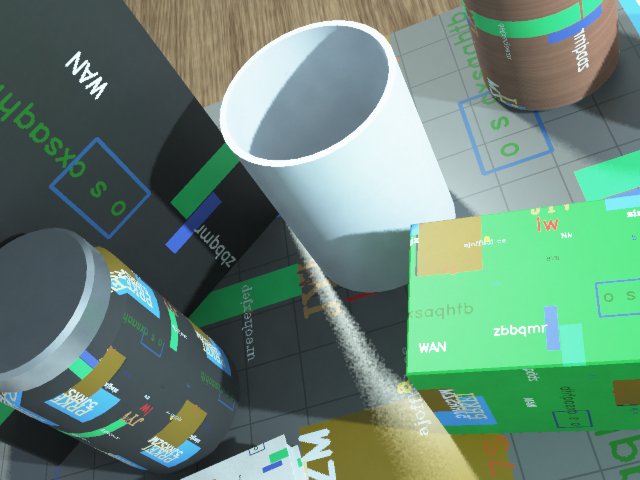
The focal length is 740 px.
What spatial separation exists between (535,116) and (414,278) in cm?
15.9

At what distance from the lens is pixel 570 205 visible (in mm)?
283

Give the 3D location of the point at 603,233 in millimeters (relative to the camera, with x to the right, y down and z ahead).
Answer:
(105, -2, 272)

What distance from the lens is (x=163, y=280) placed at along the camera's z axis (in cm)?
39.1

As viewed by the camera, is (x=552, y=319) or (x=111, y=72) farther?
(x=111, y=72)

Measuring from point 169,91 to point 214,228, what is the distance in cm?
8.7

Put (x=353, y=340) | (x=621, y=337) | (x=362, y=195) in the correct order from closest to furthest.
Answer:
(x=621, y=337) → (x=362, y=195) → (x=353, y=340)

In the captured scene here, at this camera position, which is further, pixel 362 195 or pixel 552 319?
pixel 362 195

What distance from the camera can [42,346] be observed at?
270 mm

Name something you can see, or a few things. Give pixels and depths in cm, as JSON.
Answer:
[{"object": "jar", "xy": [108, 356], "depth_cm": 28.6}]

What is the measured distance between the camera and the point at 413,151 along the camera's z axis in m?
0.323

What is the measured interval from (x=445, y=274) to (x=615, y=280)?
0.202 feet

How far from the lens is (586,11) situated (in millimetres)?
347

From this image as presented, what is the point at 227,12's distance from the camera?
76.31 inches

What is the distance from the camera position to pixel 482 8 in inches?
13.91

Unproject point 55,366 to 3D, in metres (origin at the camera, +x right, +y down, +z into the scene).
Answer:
(-0.098, 0.047, 0.274)

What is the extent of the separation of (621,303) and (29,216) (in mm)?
241

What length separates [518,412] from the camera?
0.968 ft
